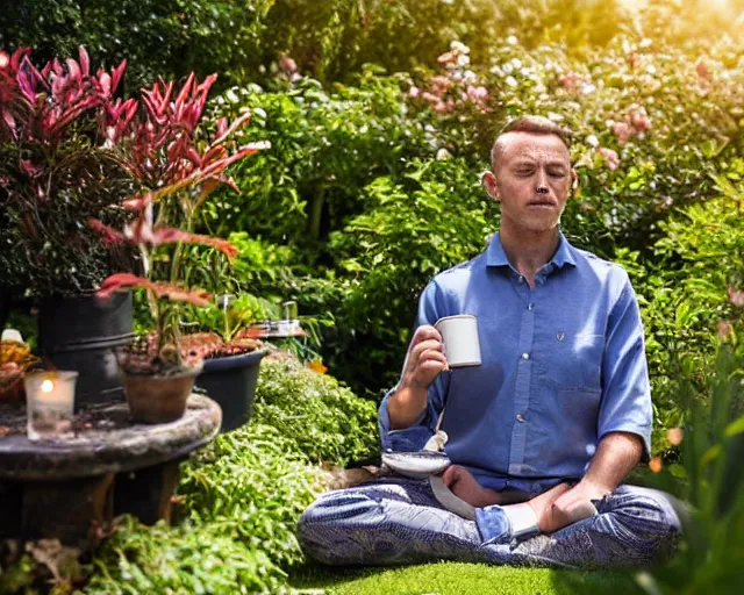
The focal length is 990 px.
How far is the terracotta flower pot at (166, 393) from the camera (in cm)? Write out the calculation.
Endpoints: (121, 373), (200, 373)
Actual span ≈ 20.1 cm
Span in pixels = 200 - 121 = 79 px
Distance = focal length · actual span / span in pixels = 990 · 20.1 / 79 = 251.9 cm
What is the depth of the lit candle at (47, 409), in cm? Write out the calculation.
Endpoints: (43, 370), (43, 438)
Actual span ≈ 17.1 cm
Span in pixels = 438 - 370 = 68 px
Distance = focal length · actual span / span in pixels = 990 · 17.1 / 68 = 249.0 cm
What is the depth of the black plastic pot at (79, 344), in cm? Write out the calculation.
Endpoints: (85, 294), (85, 408)
Actual span ≈ 33.1 cm
Span in pixels = 408 - 294 = 114 px
Distance = focal length · actual span / span in pixels = 990 · 33.1 / 114 = 287.4 cm
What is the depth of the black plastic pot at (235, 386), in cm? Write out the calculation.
Endpoints: (230, 355), (229, 431)
Actual span ≈ 26.4 cm
Span in pixels = √((230 - 229)² + (431 - 355)²) = 76 px
Distance = focal length · actual span / span in pixels = 990 · 26.4 / 76 = 343.9 cm
